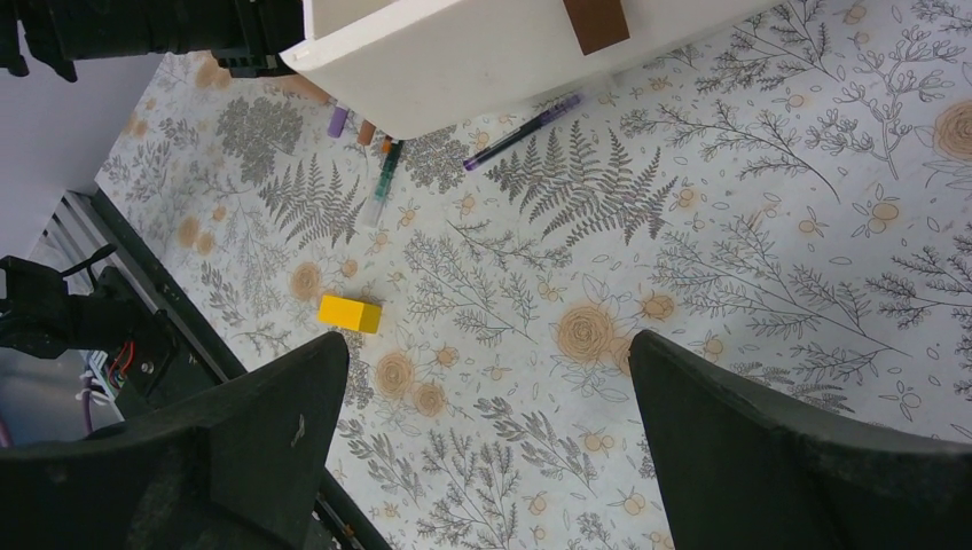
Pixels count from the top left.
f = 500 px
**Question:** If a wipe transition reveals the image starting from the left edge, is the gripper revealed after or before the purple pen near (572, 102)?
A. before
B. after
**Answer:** A

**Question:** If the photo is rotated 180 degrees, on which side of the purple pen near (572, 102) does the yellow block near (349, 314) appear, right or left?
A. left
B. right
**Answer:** B

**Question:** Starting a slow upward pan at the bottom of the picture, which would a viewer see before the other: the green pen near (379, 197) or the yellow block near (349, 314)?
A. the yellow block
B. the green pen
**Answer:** A

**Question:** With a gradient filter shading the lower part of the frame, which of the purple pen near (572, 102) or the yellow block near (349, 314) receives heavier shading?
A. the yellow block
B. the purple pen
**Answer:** A

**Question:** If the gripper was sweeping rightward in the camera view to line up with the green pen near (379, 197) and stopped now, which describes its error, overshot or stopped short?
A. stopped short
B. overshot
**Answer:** B

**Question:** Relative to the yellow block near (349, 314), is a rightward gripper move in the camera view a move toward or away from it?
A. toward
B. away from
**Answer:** B

